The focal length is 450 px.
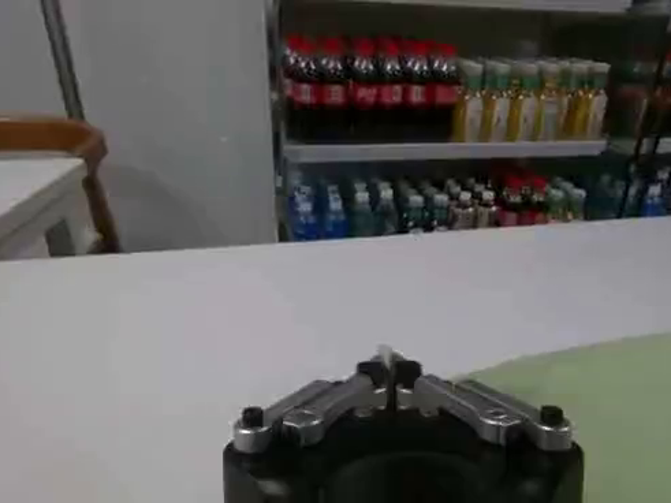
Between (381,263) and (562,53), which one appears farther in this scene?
(562,53)

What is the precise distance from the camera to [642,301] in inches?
12.72

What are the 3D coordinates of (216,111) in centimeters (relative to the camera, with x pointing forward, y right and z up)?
(158.5, -40.7, 48.3)

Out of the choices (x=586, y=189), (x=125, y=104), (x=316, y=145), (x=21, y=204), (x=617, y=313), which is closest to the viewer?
(x=617, y=313)

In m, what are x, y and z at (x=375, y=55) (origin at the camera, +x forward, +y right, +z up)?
(1.095, 0.098, 0.476)

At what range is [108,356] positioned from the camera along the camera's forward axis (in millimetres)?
275

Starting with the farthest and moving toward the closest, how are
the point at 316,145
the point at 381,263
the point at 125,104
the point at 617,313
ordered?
the point at 125,104
the point at 316,145
the point at 381,263
the point at 617,313

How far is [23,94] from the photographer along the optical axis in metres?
1.506

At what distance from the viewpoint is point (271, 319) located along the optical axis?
309 millimetres

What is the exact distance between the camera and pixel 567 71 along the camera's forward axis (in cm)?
116.5

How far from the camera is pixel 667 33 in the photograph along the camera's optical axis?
1.033 m

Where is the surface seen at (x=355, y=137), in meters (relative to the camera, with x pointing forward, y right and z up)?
(1.138, 0.054, 0.287)

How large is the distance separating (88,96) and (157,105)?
8.52 inches

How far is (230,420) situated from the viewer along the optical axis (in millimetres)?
228

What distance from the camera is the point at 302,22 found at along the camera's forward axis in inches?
51.36

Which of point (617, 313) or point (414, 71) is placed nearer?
point (617, 313)

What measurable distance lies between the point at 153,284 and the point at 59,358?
0.302 feet

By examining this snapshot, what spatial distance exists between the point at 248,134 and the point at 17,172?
40.30 inches

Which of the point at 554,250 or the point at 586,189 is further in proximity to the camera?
the point at 586,189

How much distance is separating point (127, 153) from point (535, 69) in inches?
52.55

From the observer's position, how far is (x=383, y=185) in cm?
126.0

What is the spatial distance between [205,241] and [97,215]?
2.005 ft

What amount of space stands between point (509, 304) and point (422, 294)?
6.3 centimetres
